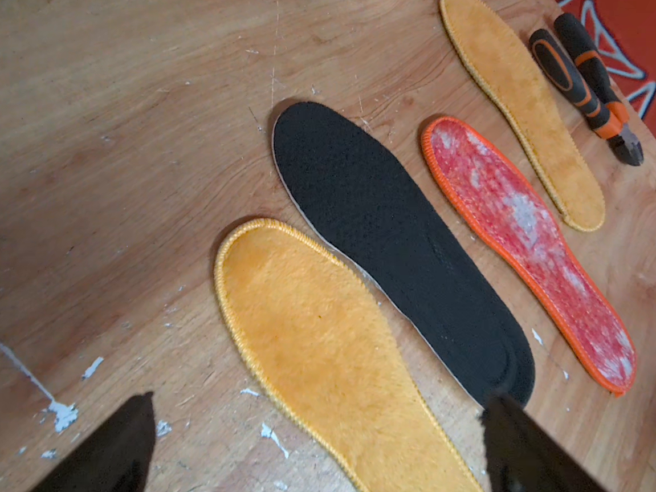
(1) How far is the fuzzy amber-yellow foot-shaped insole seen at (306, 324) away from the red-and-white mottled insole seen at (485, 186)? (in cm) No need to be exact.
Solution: 17 centimeters
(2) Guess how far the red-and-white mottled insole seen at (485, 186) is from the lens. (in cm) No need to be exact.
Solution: 30 centimeters
